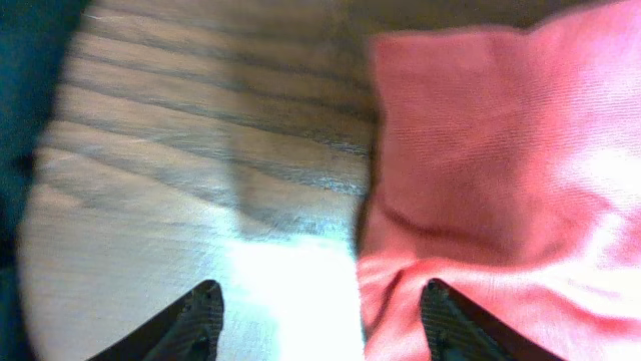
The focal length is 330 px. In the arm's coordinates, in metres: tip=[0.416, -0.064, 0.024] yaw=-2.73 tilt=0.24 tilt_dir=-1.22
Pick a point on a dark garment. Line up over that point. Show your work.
Dark garment: at (38, 21)
Spot straight below the gripper: (319, 246)
Offset right in the picture ≈ -0.090 m
Offset up in the picture ≈ 0.080 m
Picture right, in the arm's axes = (cos(yaw), sin(yaw)) = (cos(-2.73), sin(-2.73)) = (-0.916, -0.400)
Picture up, in the arm's axes = (-sin(yaw), cos(yaw)) = (0.400, -0.916)
Move = offset right × picture right + offset up × picture up = -0.090 × (-0.916, -0.400) + 0.080 × (0.400, -0.916) = (0.114, -0.037) m
Target = tip + move = (0.416, -0.064) + (0.114, -0.037) = (0.530, -0.101) m
Length of the move = √(0.114² + (-0.037)²) = 0.120 m
Lined up to begin with (within 0.02 m)? 0.120 ≥ 0.02, so no
